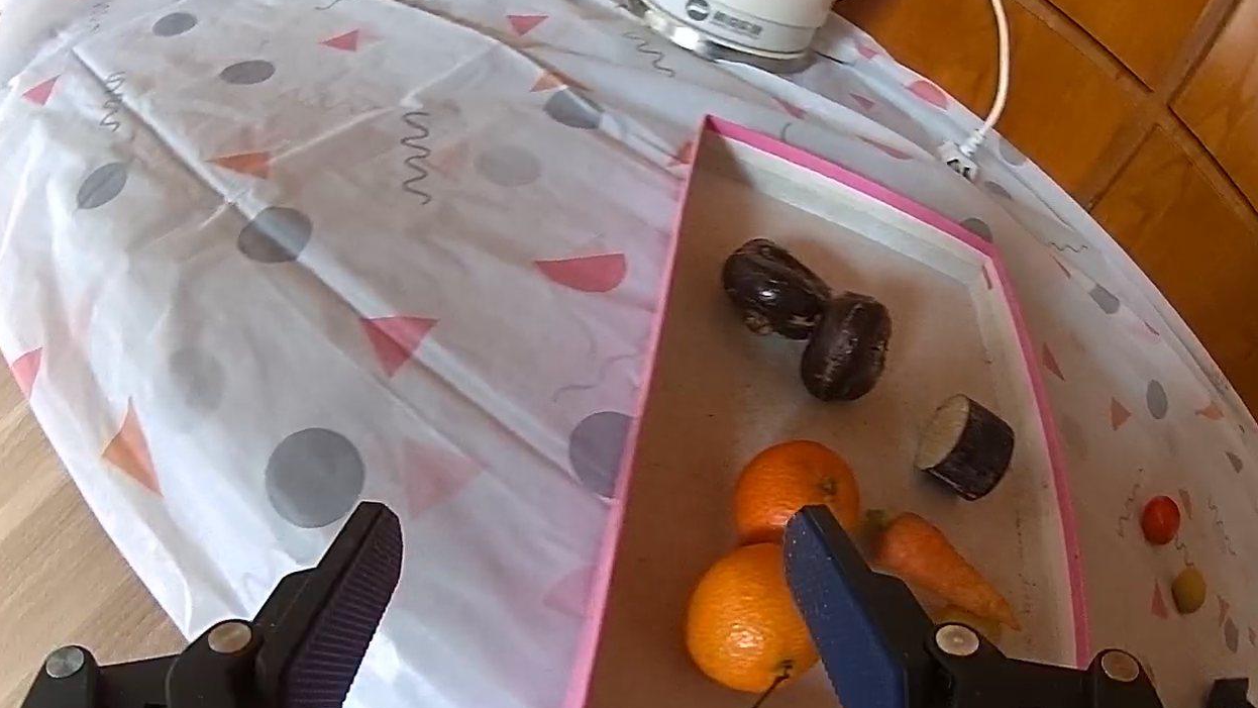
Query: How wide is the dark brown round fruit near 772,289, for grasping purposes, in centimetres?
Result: 4.1
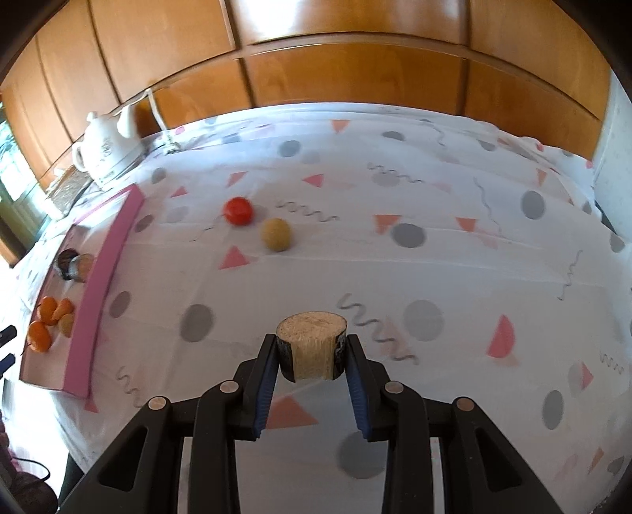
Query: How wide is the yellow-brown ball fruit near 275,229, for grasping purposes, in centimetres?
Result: 2.5
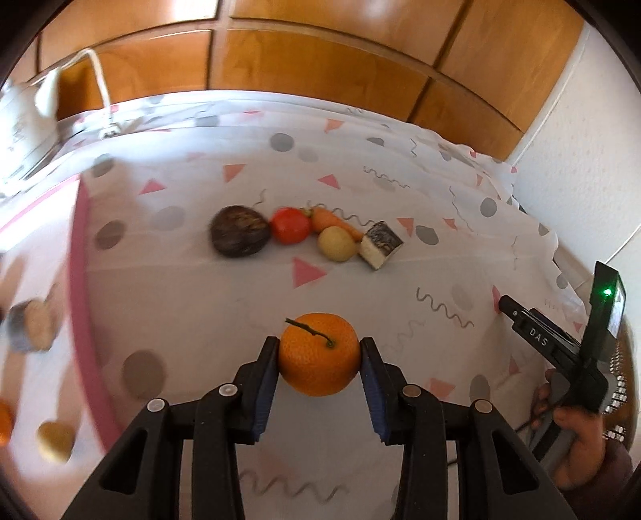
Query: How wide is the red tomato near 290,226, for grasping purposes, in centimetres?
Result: 3.0
